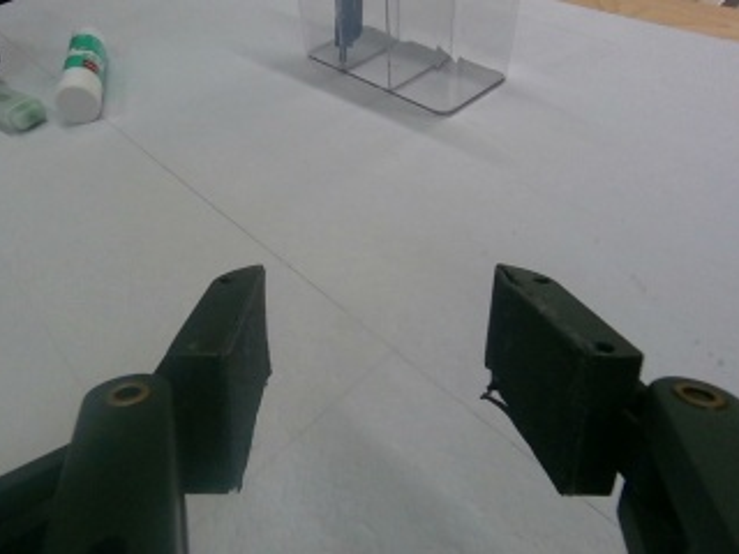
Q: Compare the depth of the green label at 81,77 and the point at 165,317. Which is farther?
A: green label at 81,77
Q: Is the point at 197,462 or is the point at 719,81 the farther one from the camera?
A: point at 719,81
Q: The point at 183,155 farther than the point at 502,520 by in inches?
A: 5.1
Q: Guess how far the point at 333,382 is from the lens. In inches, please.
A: 7.0
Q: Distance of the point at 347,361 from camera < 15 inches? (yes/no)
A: yes
